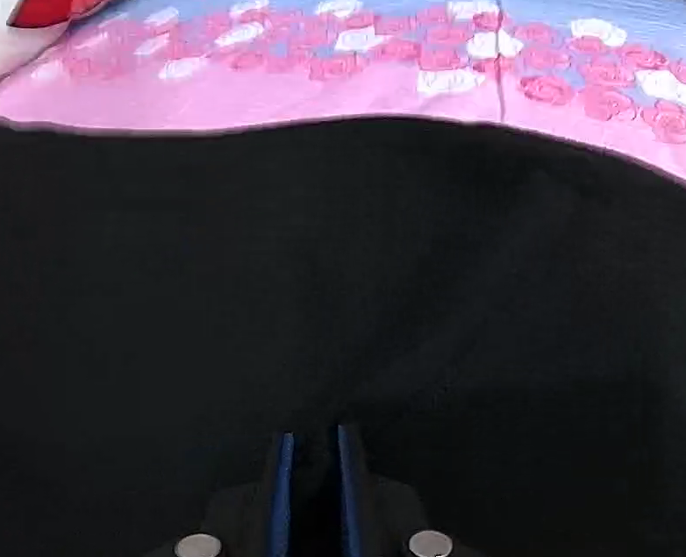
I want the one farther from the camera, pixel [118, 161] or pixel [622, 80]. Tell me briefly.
Pixel [622, 80], I'd say.
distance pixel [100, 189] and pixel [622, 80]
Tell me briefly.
~0.267 m
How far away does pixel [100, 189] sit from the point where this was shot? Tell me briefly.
The depth is 0.210 m.
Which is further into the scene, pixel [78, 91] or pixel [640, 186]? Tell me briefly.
Pixel [78, 91] is deeper.
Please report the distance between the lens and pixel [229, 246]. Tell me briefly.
The camera is 0.180 m from pixel [229, 246].
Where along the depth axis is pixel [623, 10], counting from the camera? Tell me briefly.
0.306 m or so.
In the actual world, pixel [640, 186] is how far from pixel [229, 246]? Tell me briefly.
About 0.139 m.
